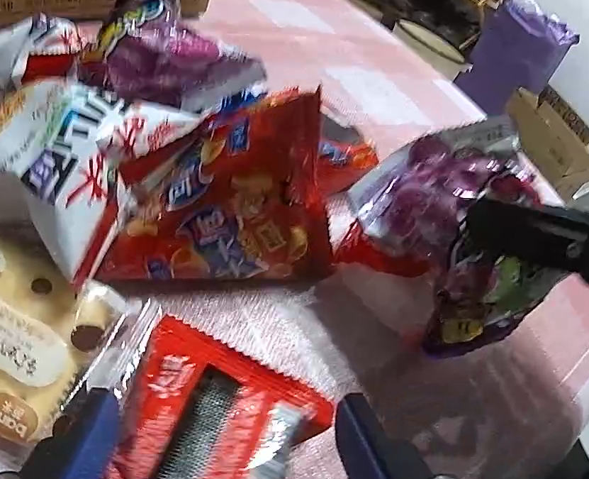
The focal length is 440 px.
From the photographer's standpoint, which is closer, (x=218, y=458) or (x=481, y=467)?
(x=218, y=458)

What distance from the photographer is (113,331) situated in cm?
13.6

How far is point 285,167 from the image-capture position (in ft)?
0.481

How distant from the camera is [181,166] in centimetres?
15.3

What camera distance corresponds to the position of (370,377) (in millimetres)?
183

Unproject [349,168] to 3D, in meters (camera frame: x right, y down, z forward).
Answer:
(0.030, -0.038, 0.231)

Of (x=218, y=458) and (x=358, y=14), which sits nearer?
(x=218, y=458)

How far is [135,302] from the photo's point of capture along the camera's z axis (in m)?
0.149

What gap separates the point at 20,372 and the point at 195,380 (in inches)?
2.23

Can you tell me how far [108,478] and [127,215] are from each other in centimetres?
9.1

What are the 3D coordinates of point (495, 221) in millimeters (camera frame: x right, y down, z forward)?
(73, -8, 147)

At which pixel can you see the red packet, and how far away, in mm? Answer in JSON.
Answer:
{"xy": [202, 473], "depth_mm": 103}

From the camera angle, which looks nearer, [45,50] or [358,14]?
[45,50]

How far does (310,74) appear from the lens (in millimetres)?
348

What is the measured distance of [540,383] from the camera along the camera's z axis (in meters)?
0.221

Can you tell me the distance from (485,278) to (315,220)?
0.070m

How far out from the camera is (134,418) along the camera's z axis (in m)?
0.112

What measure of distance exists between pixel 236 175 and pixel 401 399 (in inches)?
4.65
